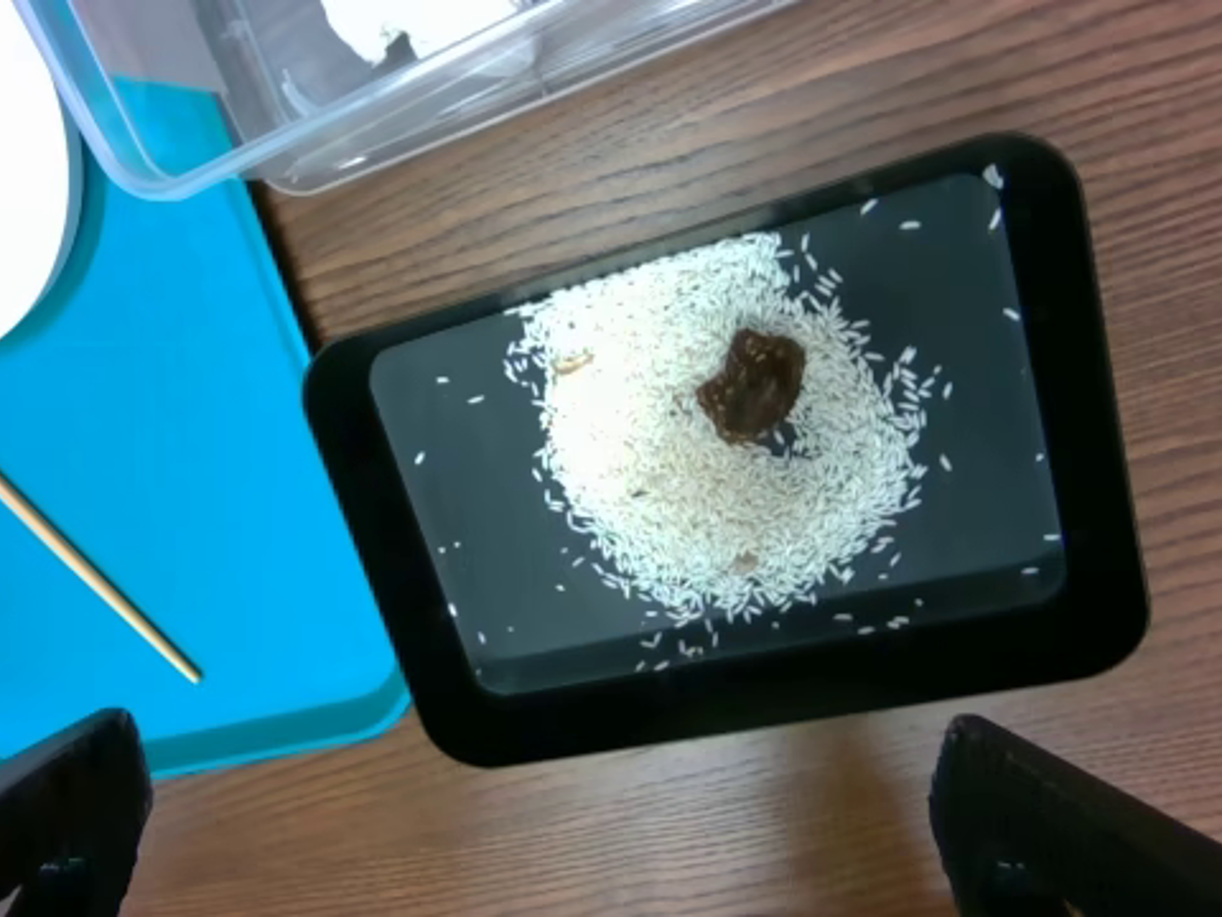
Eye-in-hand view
Q1. Can the hand, opened 8 centimeters, get around the black tray @ x=533, y=678?
A1. no

Q2. How far off is the black tray @ x=533, y=678 from whoever took this picture? I need it in centimetres.
A2. 37.2

Q3. Need the black tray @ x=533, y=678's length. I need it in centimetres.
A3. 27.6

